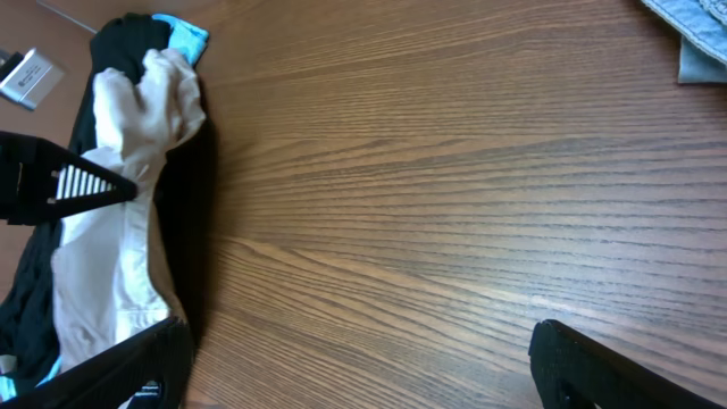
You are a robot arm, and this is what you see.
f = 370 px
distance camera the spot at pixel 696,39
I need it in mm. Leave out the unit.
226
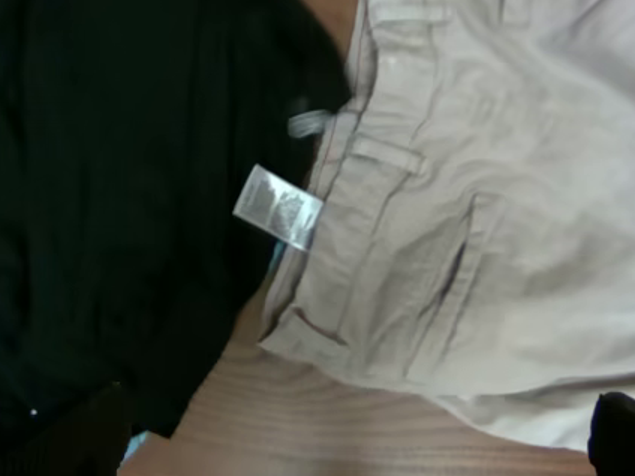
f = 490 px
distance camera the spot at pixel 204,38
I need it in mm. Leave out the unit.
327
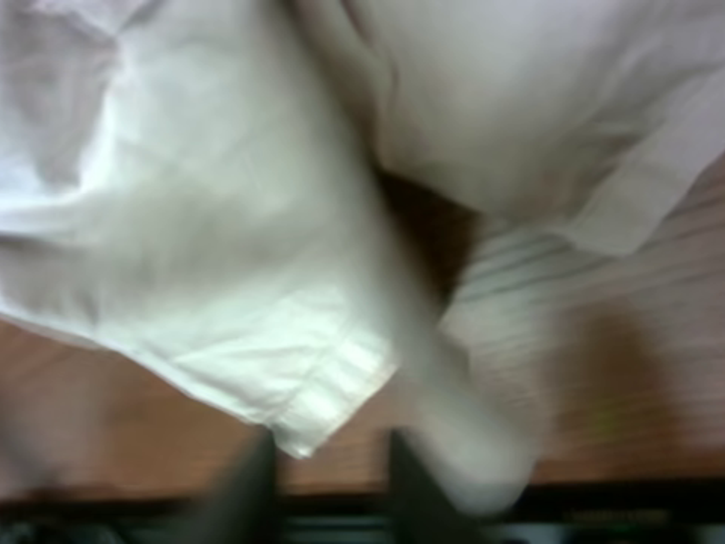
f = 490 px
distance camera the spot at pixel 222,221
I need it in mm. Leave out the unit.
238
